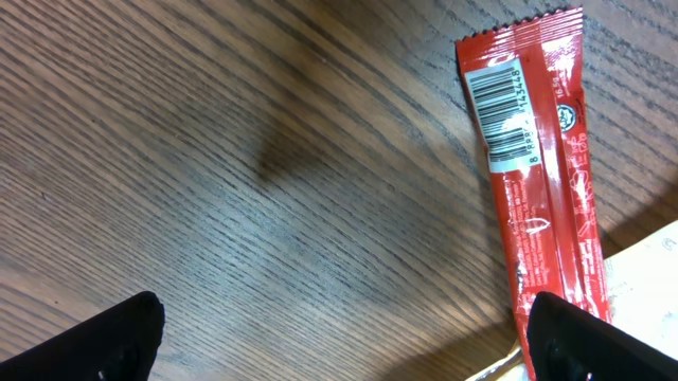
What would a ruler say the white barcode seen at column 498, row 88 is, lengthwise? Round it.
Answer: 3 cm
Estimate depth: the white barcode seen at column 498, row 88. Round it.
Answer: 10 cm
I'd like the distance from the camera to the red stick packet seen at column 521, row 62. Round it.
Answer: 10 cm
